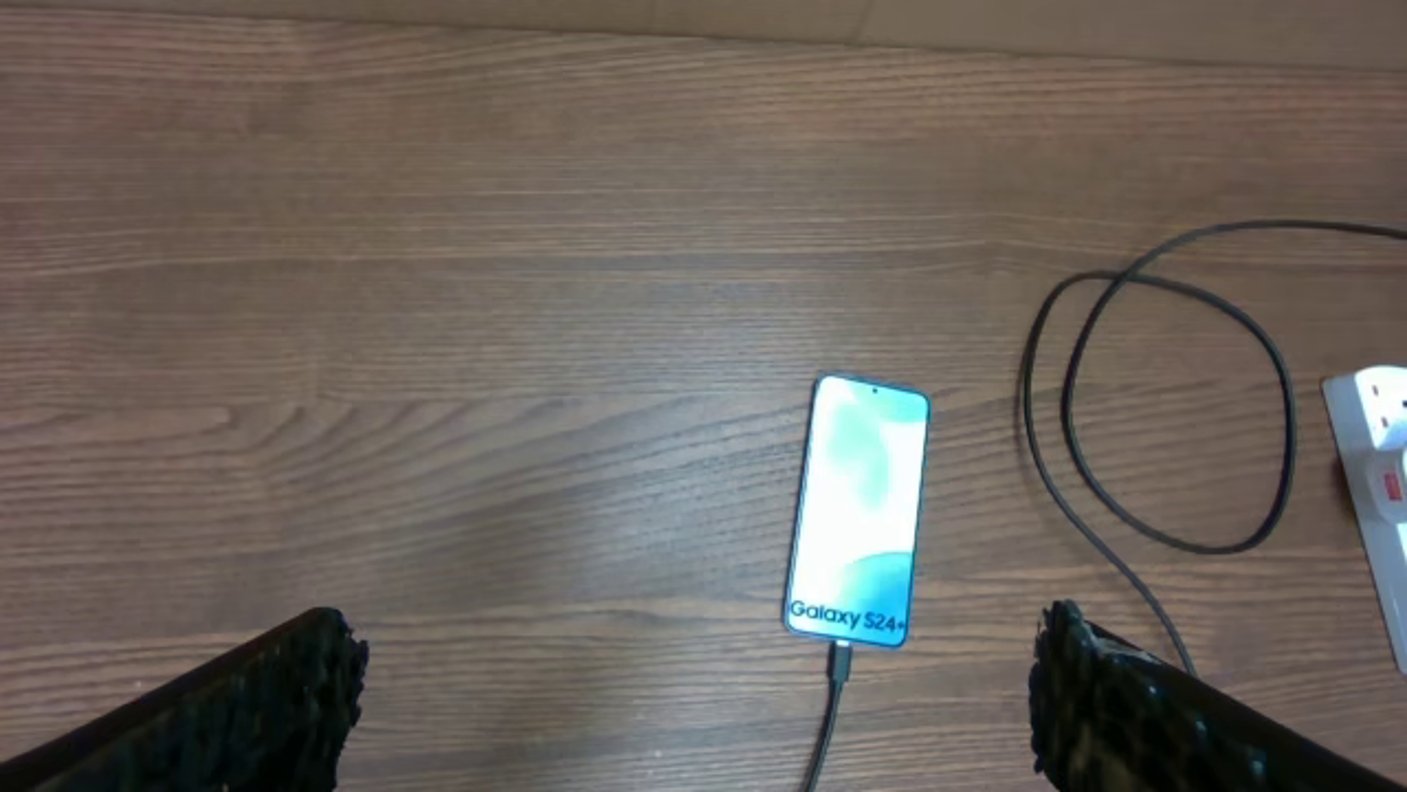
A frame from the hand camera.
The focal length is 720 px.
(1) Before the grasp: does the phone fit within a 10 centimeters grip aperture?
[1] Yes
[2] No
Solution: 1
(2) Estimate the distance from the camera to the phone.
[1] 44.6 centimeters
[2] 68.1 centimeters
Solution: 1
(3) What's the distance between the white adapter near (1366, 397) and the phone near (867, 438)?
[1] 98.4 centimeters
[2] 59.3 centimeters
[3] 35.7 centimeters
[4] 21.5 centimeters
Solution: 3
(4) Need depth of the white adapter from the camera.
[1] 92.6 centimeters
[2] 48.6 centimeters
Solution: 2
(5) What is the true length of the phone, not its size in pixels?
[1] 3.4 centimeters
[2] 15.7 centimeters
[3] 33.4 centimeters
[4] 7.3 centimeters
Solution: 2
